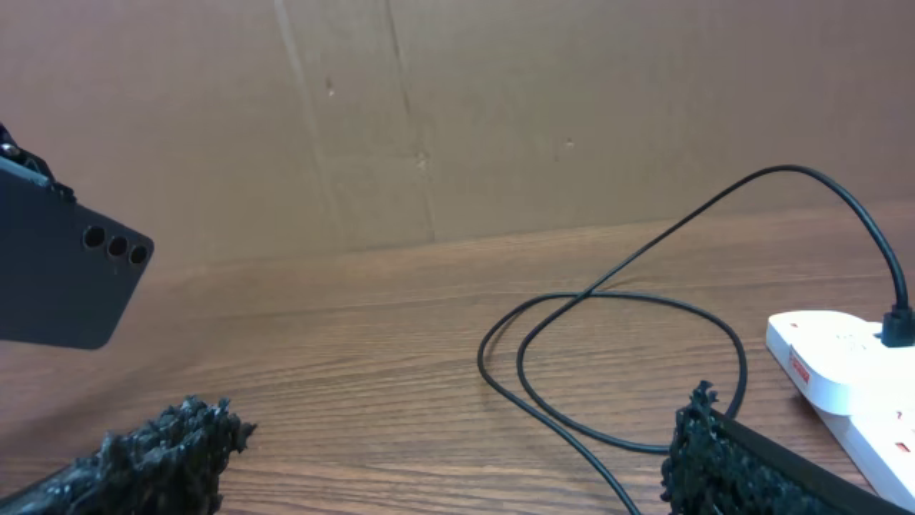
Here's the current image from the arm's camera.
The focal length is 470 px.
With the gripper as reference, the connector located at (891, 336) sits to the right.
Projected onto the approach axis, the distance from the fingertips to the connector located at (891, 336) comes to 14.2 centimeters.
